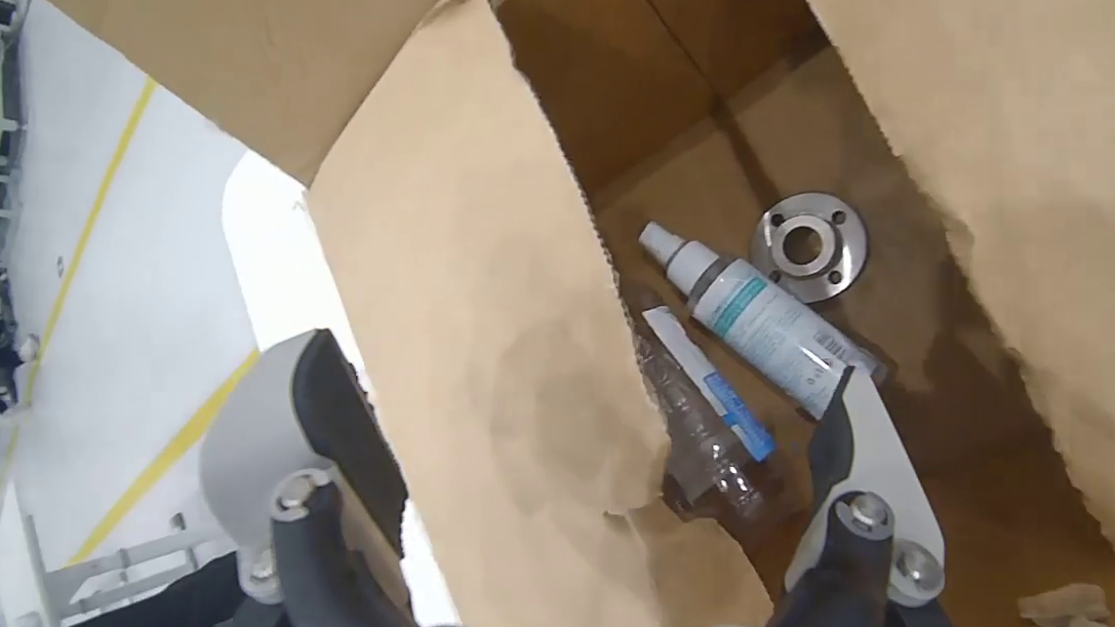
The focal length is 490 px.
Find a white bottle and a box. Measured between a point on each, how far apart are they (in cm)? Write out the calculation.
White bottle: pixel (803, 355), depth ≈ 22.8 cm
Box: pixel (1032, 95), depth ≈ 10.4 cm
Offset in the image plane ≈ 6.1 cm
Depth offset = 22.8 - 10.4 = 12.4 cm
Straight-line distance = √(offset in the image plane² + depth offset²) = √(6.1² + 12.4²) = 13.8 cm
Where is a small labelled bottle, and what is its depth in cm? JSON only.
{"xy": [726, 472], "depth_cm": 23.5}
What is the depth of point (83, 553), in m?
2.926
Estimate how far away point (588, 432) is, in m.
0.140
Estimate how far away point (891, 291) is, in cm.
23.9
